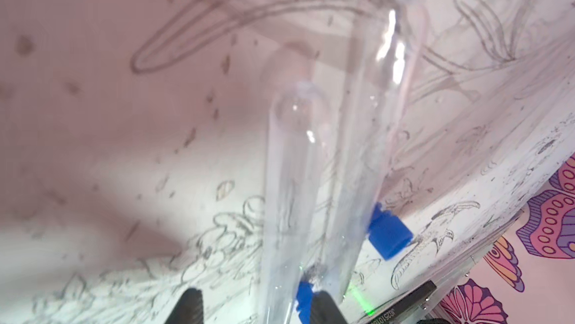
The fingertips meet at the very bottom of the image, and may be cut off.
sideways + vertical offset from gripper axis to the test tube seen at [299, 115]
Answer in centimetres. Right by 1.0 centimetres and up by 5.1 centimetres
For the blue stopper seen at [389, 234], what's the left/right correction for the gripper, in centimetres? Right by 5.3 centimetres
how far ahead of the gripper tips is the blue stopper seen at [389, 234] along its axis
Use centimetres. Approx. 4.0 centimetres
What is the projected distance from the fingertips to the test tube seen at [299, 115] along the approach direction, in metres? Approx. 0.013 metres
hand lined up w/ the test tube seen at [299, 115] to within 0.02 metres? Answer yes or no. No
